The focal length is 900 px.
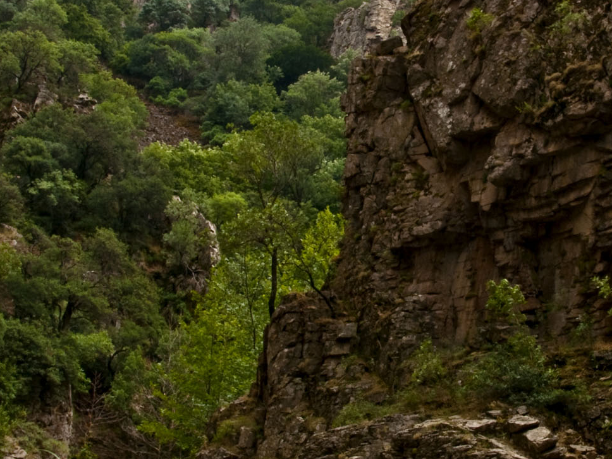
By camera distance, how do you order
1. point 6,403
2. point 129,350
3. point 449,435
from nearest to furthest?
1. point 449,435
2. point 6,403
3. point 129,350

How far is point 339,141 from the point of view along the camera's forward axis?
69507 millimetres

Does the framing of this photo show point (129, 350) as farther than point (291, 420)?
Yes

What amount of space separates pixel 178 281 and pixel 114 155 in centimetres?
1111

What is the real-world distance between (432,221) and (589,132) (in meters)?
5.96

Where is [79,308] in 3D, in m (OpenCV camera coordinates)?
(-13.44, 4.71, 56.91)

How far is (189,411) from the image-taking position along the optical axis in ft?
131

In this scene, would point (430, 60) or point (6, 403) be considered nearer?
point (430, 60)

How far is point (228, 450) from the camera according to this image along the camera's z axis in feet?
99.2

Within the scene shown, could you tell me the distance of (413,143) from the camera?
31190mm

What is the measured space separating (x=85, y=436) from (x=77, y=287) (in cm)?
1000

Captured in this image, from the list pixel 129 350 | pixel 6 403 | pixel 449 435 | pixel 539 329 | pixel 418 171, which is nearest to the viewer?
pixel 449 435

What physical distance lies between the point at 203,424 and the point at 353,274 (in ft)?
36.9

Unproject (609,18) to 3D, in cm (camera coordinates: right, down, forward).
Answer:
(927, -645, 2629)

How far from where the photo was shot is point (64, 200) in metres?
64.9

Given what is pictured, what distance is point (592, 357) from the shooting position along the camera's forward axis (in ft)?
76.8

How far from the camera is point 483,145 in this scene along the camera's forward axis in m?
28.8

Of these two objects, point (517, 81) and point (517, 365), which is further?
point (517, 81)

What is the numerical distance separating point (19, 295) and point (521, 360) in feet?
121

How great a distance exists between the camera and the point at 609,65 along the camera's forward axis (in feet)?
83.9

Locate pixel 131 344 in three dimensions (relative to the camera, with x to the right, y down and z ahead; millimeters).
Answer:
(-10303, 6888, 56463)

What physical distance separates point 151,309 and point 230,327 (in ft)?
67.9

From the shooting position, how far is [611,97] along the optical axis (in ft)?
82.9
